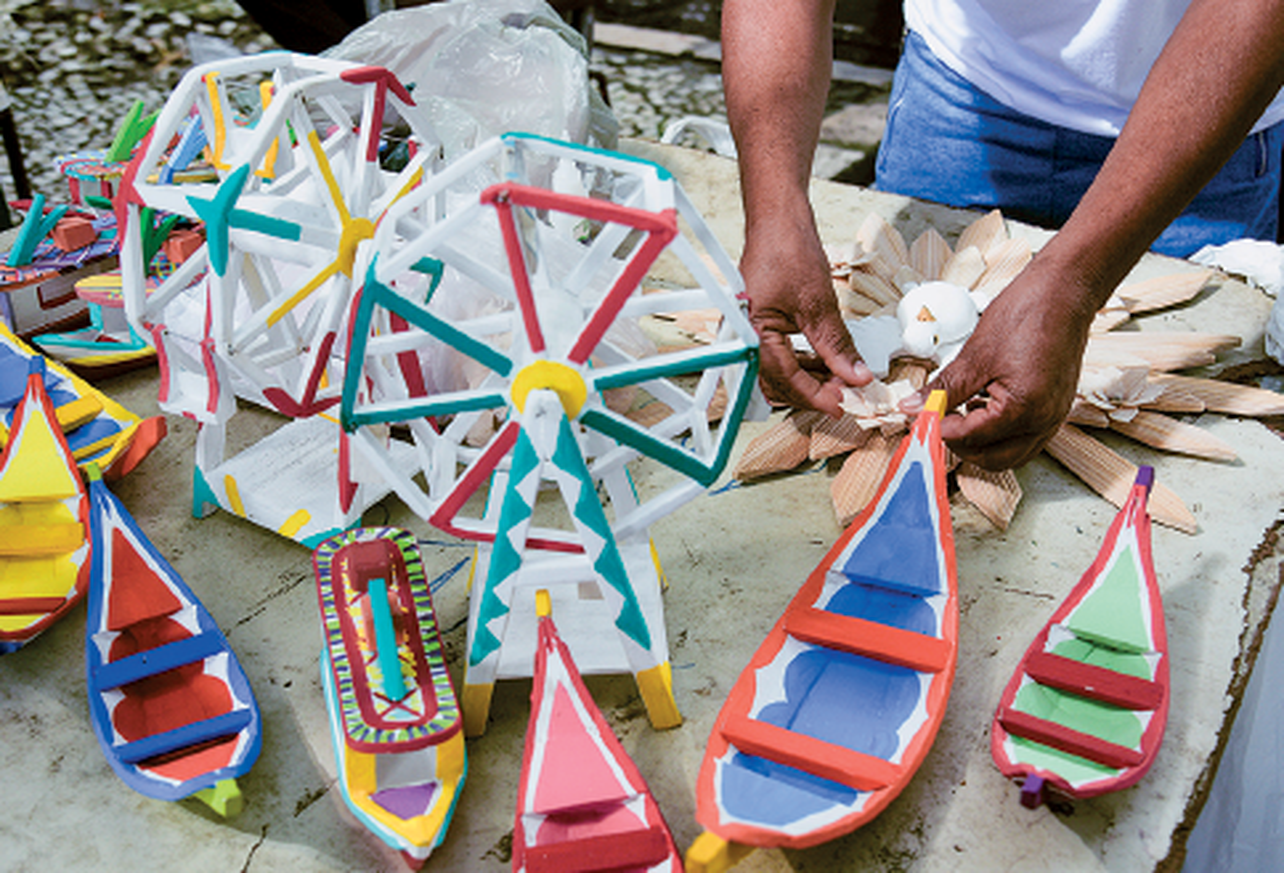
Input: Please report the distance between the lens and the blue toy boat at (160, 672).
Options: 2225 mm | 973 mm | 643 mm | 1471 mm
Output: 643 mm
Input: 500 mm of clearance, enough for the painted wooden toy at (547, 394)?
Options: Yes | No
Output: Yes
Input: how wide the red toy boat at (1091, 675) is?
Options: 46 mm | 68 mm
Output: 68 mm
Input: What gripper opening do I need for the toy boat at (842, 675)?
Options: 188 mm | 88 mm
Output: 88 mm
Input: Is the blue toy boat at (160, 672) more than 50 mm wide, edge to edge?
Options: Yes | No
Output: Yes
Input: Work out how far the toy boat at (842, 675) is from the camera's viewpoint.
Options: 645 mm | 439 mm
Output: 645 mm
